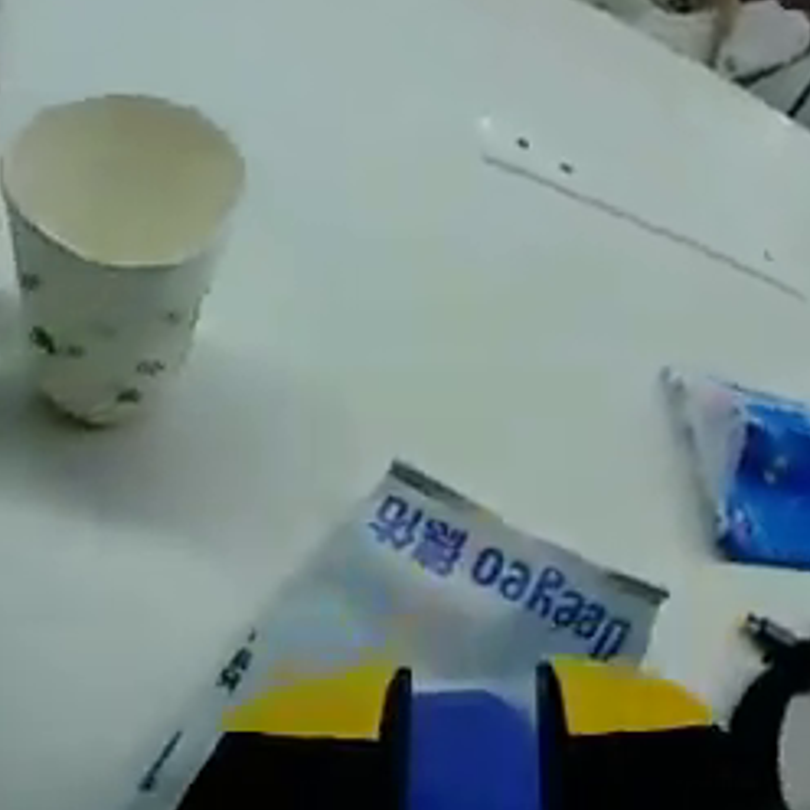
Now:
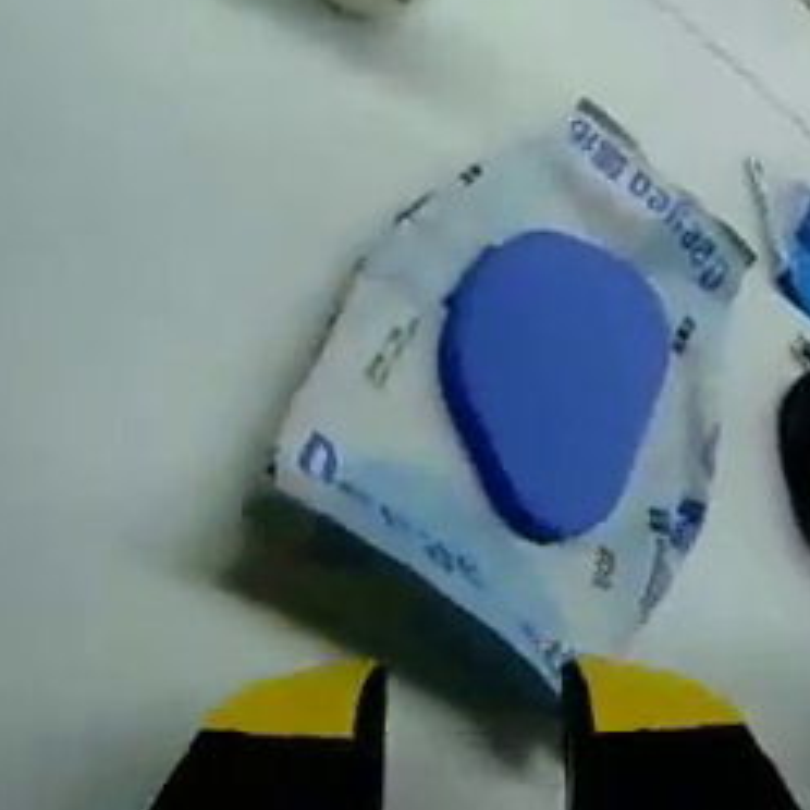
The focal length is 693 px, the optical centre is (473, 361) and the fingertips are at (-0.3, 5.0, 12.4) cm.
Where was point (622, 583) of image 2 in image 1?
out of view
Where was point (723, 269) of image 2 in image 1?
[622, 629]
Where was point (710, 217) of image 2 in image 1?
[594, 570]
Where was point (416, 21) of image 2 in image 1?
[176, 389]
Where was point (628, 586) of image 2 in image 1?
out of view
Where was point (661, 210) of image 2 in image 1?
[520, 593]
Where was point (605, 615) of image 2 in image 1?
out of view
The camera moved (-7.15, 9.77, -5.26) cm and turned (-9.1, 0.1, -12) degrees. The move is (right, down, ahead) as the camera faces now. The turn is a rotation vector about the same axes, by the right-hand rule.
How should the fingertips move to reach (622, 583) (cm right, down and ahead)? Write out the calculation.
In image 1: out of view, so can't triangulate
Depth ~ 18.4 cm
Right of the camera ~ 4.2 cm
Down from the camera ~ 6.2 cm
From the fingertips = (right, down, depth) - fingertips = (4.2, 6.2, 18.4) - (-0.3, 5.0, 12.4) = (4.5, 1.2, 6.0) cm
Between the fingers? no
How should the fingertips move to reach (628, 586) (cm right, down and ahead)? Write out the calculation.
In image 1: out of view, so can't triangulate
Depth ~ 18.5 cm
Right of the camera ~ 4.4 cm
Down from the camera ~ 6.3 cm
From the fingertips = (right, down, depth) - fingertips = (4.4, 6.3, 18.5) - (-0.3, 5.0, 12.4) = (4.7, 1.3, 6.1) cm
Between the fingers? no
